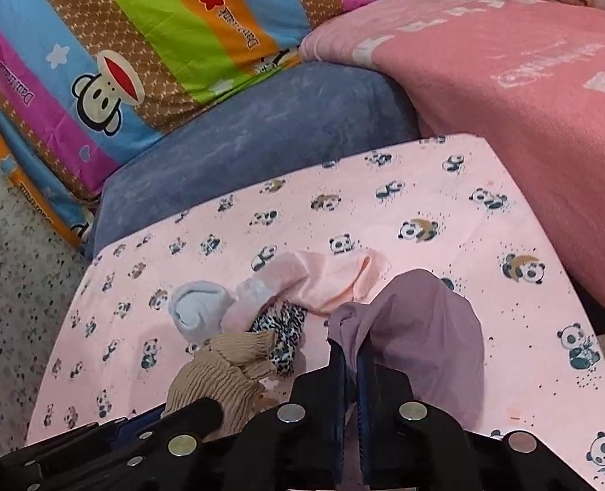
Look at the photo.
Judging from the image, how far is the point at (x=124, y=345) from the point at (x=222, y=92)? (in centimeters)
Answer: My estimate is 75.7 cm.
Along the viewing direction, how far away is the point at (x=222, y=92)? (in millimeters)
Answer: Estimated at 891 mm.
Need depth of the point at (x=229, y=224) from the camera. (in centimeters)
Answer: Maybe 42.5 cm.
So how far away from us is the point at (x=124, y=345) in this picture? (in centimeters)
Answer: I'd estimate 35.8 cm.
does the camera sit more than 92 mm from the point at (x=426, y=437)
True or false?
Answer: False.
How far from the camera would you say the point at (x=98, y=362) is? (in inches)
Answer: Roughly 14.2 in from the viewpoint.
